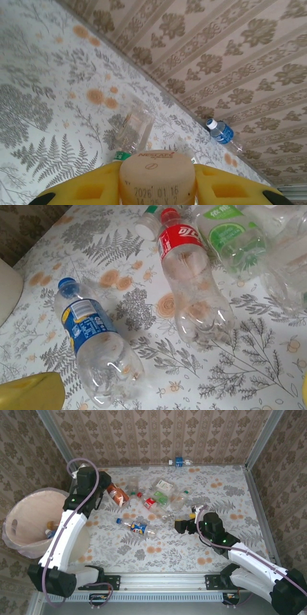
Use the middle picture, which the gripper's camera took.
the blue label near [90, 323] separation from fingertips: 22.2 cm
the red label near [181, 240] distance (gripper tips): 23.3 cm
